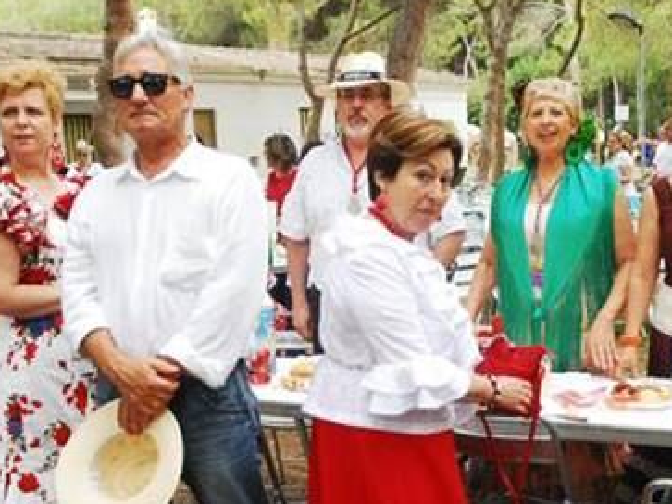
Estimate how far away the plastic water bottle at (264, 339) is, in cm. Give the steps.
Endpoints: (268, 294), (257, 385)
True size ≈ 32.9 cm
Size in the image = √((268 - 257)² + (385 - 294)²) = 92 px
Focal length ≈ 1090 px
Distance from the camera = focal length × true size / size in the image = 1090 × 32.9 / 92 = 389.8 cm
